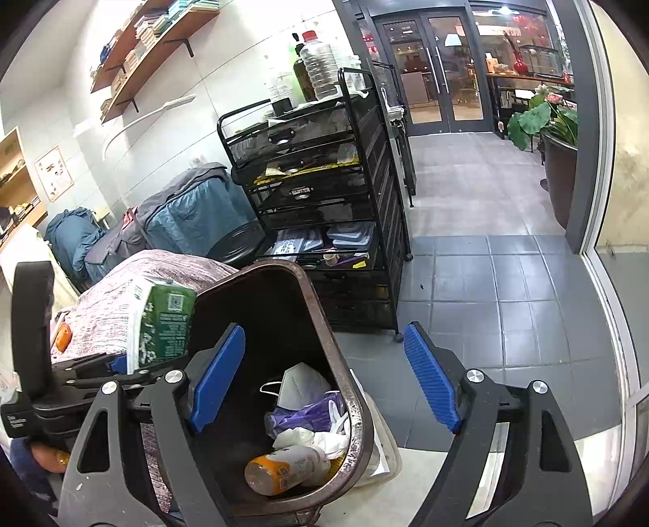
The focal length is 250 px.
Q1. Find the depth of the spot at (380, 159).
[1] 0.6m [2] 0.4m
A1. [1] 0.6m

Q2. Which is the far one, the spot at (438, 248) or the spot at (268, 408)?
[1] the spot at (268, 408) [2] the spot at (438, 248)
A2. [2] the spot at (438, 248)

Q3. Which one is closer up, the spot at (188, 160) or the spot at (519, 153)?
[1] the spot at (188, 160) [2] the spot at (519, 153)
A3. [1] the spot at (188, 160)

Q4. Which is the more distant of the spot at (441, 194) and the spot at (183, 194)?
[1] the spot at (441, 194) [2] the spot at (183, 194)
A4. [1] the spot at (441, 194)

